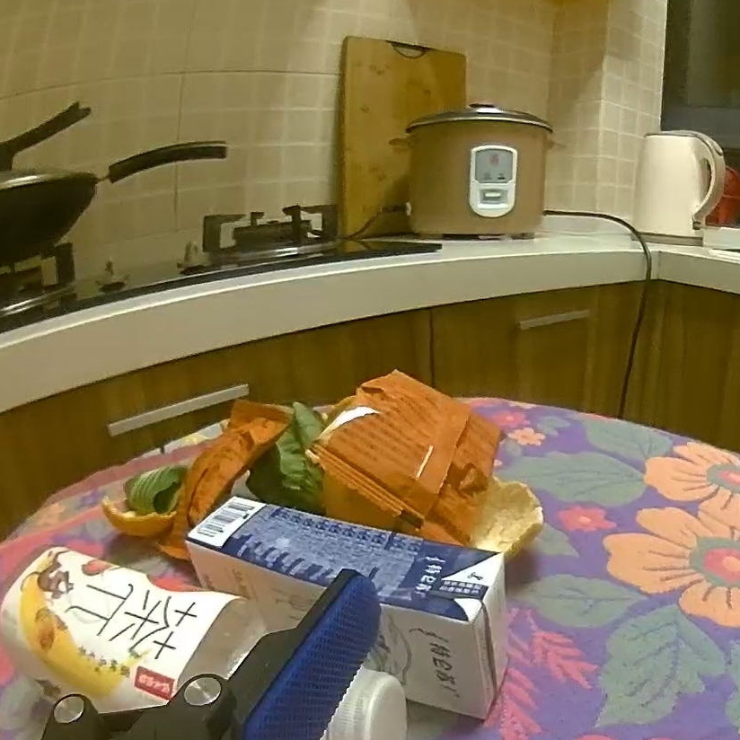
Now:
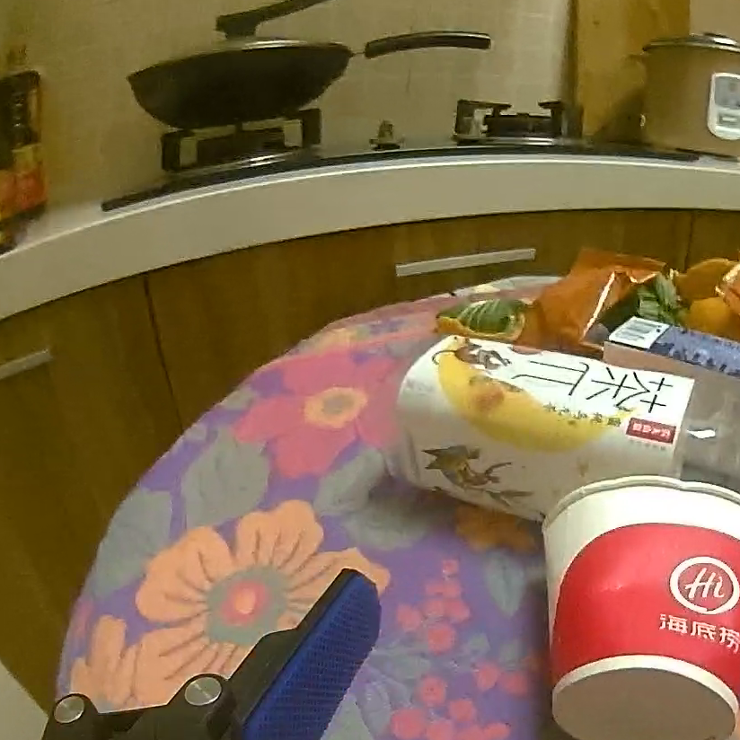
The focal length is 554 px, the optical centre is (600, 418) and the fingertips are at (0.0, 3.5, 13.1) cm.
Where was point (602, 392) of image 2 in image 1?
[126, 629]
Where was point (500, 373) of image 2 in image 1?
[59, 603]
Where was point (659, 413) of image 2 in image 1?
[165, 660]
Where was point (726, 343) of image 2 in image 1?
[319, 523]
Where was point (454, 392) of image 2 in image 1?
[27, 627]
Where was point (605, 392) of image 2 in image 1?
[128, 630]
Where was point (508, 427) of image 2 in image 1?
[61, 668]
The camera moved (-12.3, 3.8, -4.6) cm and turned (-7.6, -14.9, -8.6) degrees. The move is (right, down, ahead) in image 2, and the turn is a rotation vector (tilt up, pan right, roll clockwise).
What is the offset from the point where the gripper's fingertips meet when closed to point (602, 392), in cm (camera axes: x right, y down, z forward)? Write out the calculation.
Same point in image 1: (126, 629)
Lens distortion: too large to triangulate
Depth by eye: about 20.5 cm
Right of the camera = (x - centre x) * depth / focal length = (602 - 600) * 20.5 / 554 = 0.1 cm
Down from the camera = (y - centre y) * depth / focal length = (392 - 418) * 20.5 / 554 = -1.0 cm
From the fingertips = (right, down, depth) - fingertips = (0.1, -1.0, 20.5) - (0.0, 3.5, 13.1) = (0.1, -4.5, 7.4) cm
Between the fingers? no
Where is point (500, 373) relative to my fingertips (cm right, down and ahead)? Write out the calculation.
Same point in image 1: (59, 603)
Lens distortion: too large to triangulate
Depth by eye: about 21.2 cm
Right of the camera = (x - centre x) * depth / focal length = (500 - 600) * 21.2 / 554 = -3.8 cm
Down from the camera = (y - centre y) * depth / focal length = (373 - 418) * 21.2 / 554 = -1.7 cm
From the fingertips = (right, down, depth) - fingertips = (-3.8, -1.7, 21.2) - (0.0, 3.5, 13.1) = (-3.8, -5.2, 8.1) cm
Between the fingers? no
